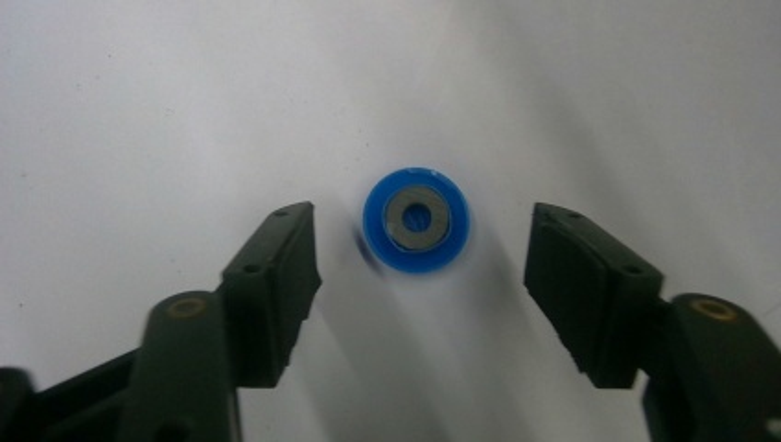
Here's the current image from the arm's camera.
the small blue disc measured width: 2.9 centimetres
